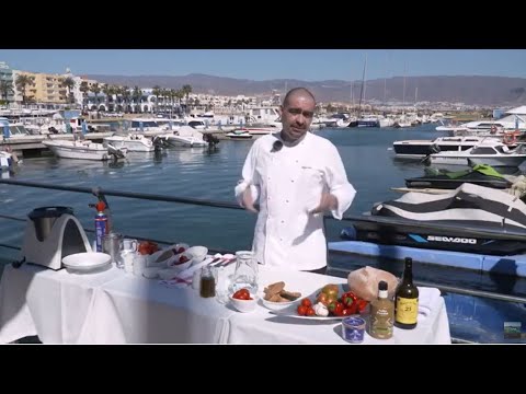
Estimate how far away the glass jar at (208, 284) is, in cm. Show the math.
Opposite edges: (208, 266), (207, 298)
Actual size ≈ 15.9 cm
Apparent size = √((208 − 207)² + (298 − 266)²) = 32 px
Focal length ≈ 470 px
Distance = focal length × actual size / apparent size = 470 × 15.9 / 32 = 233.5 cm
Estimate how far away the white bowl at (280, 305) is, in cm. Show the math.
Opposite edges: (262, 302), (293, 304)
Actual size ≈ 14.6 cm
Apparent size = √((293 − 262)² + (304 − 302)²) = 31 px
Distance = focal length × actual size / apparent size = 470 × 14.6 / 31 = 221.4 cm
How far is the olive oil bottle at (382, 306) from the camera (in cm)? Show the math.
Opposite edges: (384, 281), (380, 339)
Actual size ≈ 23.5 cm
Apparent size = √((384 − 380)² + (339 − 281)²) = 58 px
Distance = focal length × actual size / apparent size = 470 × 23.5 / 58 = 190.4 cm
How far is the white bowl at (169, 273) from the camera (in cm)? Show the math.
Opposite edges: (158, 273), (181, 271)
Actual size ≈ 12.5 cm
Apparent size = √((181 − 158)² + (273 − 271)²) = 23 px
Distance = focal length × actual size / apparent size = 470 × 12.5 / 23 = 255.4 cm
